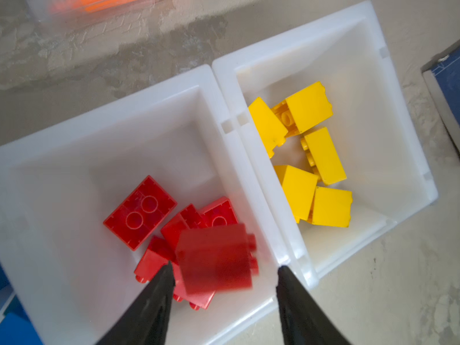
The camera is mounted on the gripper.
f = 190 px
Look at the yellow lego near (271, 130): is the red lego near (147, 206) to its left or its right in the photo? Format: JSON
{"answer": "left"}
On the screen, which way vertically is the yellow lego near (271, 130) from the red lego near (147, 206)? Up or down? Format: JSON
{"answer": "up"}
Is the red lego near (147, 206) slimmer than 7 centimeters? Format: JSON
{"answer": true}
